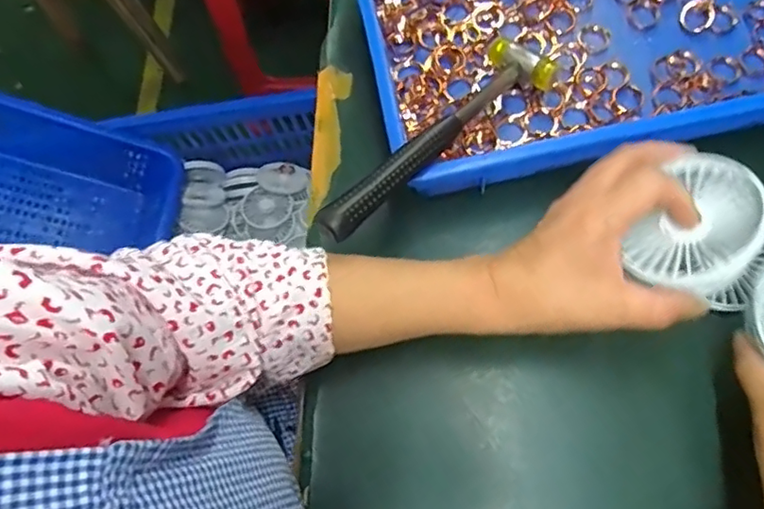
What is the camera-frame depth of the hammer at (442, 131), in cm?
41.3
